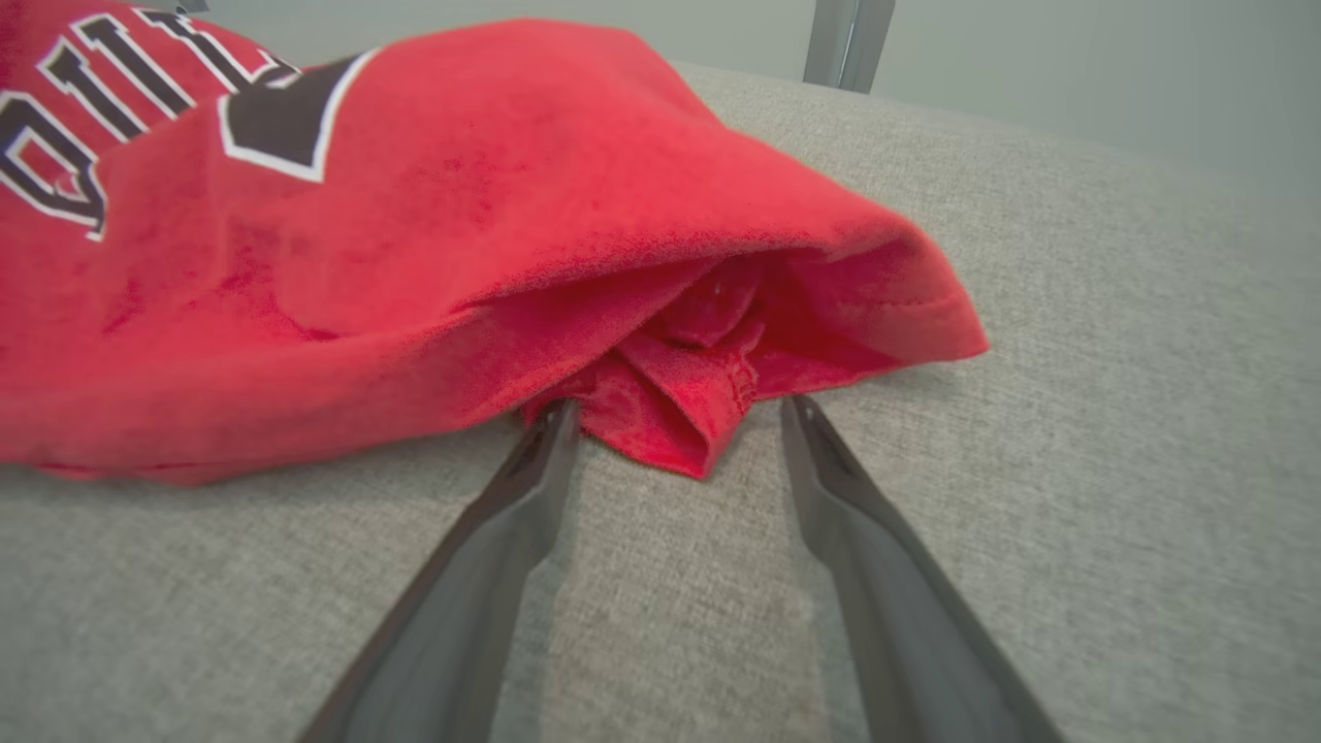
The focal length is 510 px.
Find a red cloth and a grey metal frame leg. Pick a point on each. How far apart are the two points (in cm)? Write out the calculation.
Red cloth: at (451, 230), depth: about 9.2 cm
Grey metal frame leg: at (841, 70), depth: about 51.8 cm
Difference in the image plane: about 36.1 cm
Depth difference = 51.8 - 9.2 = 42.6 cm
Distance = sqrt(difference in the image plane^2 + depth difference^2) = sqrt(36.1^2 + 42.6^2) = 55.8 cm
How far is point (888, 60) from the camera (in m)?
0.50
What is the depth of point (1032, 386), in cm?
12.1
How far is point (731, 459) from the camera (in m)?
0.11
